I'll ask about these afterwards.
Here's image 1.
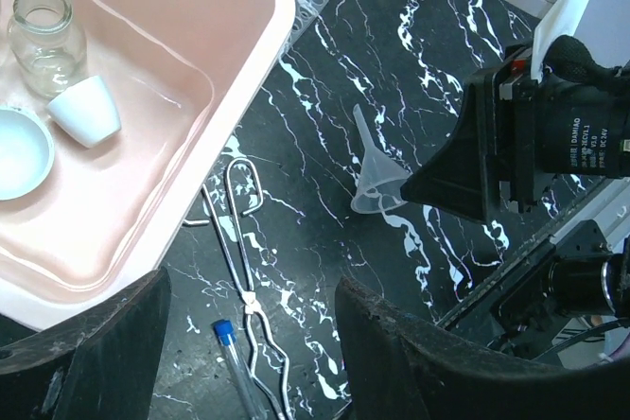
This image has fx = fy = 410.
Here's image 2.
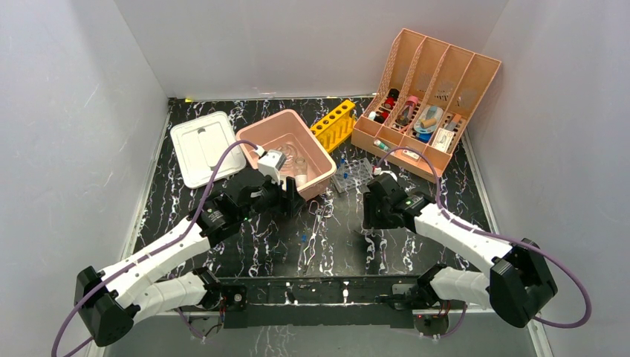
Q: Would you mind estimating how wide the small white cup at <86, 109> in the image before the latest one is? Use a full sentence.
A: The true width of the small white cup at <86, 109> in the image before the latest one is 1.6 inches.
